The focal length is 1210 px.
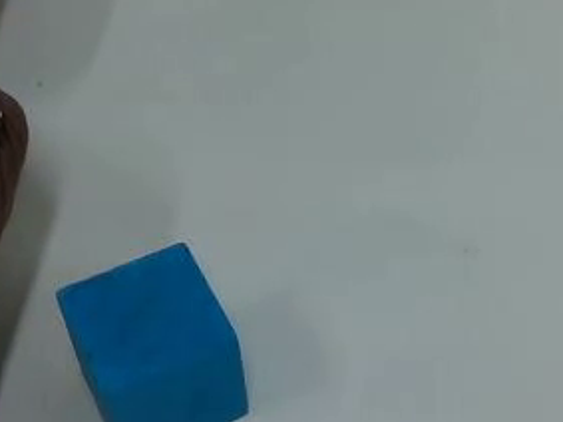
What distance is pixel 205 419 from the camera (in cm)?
43.6

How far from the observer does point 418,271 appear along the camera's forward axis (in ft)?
1.597

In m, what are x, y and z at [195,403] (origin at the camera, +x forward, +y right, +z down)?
(0.426, -0.030, 0.067)

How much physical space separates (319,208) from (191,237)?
0.055 meters

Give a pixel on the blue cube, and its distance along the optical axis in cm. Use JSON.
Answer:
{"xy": [156, 351], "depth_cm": 40.8}

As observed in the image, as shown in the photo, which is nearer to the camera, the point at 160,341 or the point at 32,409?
the point at 160,341

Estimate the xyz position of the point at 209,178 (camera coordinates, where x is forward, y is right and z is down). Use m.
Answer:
(0.526, -0.031, -0.014)

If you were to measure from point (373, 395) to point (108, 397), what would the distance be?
4.07 inches

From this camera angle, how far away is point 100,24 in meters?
0.595

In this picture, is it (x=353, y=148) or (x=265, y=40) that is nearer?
(x=353, y=148)

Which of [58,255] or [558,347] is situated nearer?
[558,347]

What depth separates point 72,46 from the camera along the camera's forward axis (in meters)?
0.586

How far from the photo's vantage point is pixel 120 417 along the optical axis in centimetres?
41.1

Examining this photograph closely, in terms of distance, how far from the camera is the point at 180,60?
576 millimetres

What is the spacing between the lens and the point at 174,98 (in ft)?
1.834

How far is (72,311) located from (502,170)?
0.201m

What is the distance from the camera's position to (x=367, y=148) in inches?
20.98

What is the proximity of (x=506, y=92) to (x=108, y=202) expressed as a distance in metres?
0.186
